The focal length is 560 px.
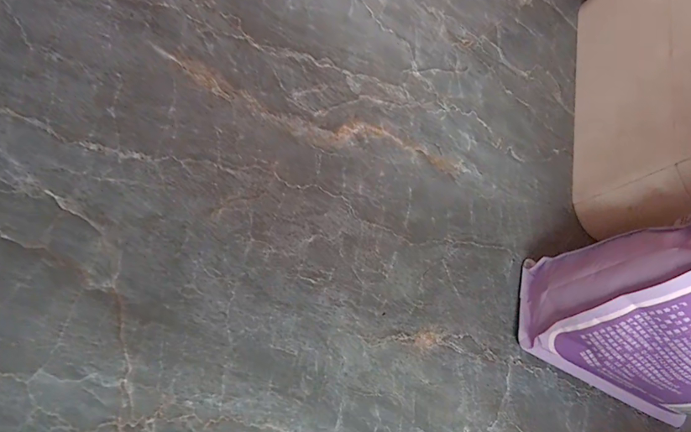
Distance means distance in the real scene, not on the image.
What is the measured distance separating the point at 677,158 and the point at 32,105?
330mm

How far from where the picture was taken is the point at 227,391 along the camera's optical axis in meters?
0.241

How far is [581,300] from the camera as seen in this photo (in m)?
0.295

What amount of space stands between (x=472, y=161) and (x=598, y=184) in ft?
0.312

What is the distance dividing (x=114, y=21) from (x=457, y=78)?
7.75 inches

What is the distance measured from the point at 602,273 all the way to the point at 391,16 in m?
0.186

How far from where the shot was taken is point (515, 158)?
0.371 meters

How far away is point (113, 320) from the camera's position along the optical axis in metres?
0.229

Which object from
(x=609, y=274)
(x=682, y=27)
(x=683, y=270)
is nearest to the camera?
(x=683, y=270)

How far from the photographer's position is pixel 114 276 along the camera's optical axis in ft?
0.768

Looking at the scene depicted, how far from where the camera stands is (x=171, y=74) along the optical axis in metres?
0.271

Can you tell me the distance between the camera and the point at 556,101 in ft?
1.341

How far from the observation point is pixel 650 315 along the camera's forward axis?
0.270 m

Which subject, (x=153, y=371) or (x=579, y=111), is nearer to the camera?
(x=153, y=371)

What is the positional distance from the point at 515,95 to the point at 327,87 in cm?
14.7

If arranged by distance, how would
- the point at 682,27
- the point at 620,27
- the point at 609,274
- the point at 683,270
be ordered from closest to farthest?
1. the point at 683,270
2. the point at 609,274
3. the point at 682,27
4. the point at 620,27

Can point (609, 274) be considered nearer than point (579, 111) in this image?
Yes

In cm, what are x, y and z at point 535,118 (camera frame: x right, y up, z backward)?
(13.3, 6.2, -39.1)

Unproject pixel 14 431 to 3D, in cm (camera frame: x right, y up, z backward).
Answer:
(-11.5, -7.2, -20.4)

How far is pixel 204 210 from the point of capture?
259 millimetres

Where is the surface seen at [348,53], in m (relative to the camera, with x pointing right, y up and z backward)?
(0.004, 0.083, -0.324)

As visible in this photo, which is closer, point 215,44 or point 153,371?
point 153,371

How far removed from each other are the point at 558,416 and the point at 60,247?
0.280 metres
